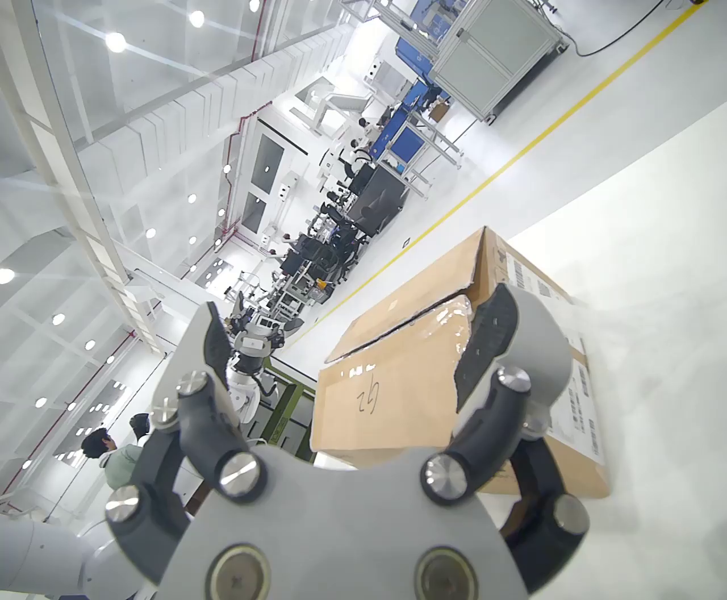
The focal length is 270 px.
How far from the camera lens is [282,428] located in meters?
1.763

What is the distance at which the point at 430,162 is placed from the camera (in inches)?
156.46

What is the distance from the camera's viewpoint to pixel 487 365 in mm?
81

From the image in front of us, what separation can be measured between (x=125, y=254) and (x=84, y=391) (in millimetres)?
3026

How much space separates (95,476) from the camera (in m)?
4.240

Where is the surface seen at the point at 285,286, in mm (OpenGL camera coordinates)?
(-1293, 95, -5423)

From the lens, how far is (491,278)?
254 millimetres

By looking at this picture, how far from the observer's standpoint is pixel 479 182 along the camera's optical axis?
2497mm

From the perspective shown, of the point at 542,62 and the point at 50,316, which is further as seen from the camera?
the point at 50,316

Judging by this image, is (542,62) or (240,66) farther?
(240,66)

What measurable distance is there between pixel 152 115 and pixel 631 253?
175.14 inches

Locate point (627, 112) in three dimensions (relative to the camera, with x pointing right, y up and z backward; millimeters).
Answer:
(1617, 1039, -1373)

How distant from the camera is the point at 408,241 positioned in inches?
127.23

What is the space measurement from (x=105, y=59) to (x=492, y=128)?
163.39 inches

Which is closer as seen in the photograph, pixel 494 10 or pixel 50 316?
pixel 494 10

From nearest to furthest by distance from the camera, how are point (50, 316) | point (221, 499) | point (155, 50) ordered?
point (221, 499) < point (155, 50) < point (50, 316)

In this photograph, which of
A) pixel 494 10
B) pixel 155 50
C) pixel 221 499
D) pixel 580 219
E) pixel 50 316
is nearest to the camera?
pixel 221 499

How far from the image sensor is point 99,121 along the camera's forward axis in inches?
110.46

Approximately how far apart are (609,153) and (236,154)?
230.16 inches

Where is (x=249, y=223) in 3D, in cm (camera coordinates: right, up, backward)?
(-219.1, 146.0, -587.7)

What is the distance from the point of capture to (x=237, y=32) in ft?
11.927

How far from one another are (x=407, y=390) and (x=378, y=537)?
0.225 m

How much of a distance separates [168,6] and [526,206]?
4.154m
